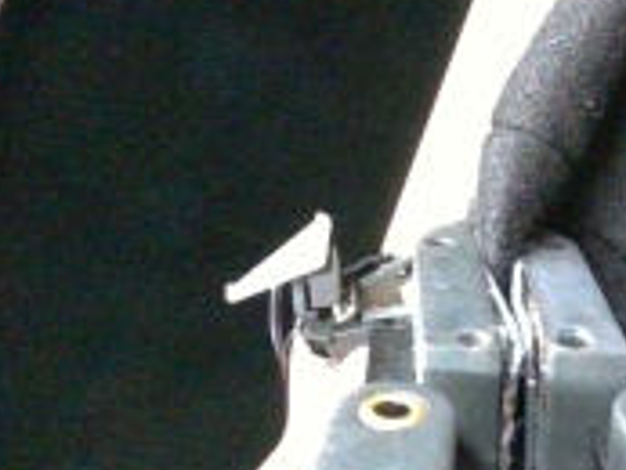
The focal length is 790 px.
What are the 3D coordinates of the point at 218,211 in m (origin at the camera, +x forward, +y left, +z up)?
(1.417, 0.159, 0.041)

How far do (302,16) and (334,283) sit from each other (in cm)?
91.9

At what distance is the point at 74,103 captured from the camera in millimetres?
1290

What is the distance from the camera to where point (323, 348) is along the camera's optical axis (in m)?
0.56

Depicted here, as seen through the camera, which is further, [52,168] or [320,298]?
[52,168]

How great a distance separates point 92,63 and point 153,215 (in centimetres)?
26.4

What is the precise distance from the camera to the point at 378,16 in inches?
56.74

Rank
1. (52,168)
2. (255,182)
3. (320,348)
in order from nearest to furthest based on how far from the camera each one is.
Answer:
(320,348), (52,168), (255,182)

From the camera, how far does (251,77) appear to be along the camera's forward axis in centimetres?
138.4

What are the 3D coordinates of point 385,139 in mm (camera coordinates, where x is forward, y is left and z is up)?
(1503, -142, 183)

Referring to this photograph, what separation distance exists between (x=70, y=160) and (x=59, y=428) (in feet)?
1.51

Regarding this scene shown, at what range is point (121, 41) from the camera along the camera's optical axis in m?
1.29

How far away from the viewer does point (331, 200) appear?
149.0 centimetres

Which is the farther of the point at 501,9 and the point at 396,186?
the point at 396,186

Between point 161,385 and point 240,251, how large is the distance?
27.7 centimetres

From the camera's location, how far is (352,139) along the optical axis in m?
1.48

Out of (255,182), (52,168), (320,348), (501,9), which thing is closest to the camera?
(320,348)

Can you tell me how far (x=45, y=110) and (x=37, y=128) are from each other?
0.03 meters

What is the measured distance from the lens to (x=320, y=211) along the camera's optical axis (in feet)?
4.88

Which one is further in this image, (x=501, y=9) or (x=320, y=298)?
(x=501, y=9)

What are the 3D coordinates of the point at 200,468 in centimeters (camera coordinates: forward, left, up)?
(152.0, 20.5, -44.0)

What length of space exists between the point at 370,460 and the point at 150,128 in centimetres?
131.7

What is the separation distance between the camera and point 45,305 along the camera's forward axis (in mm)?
1350
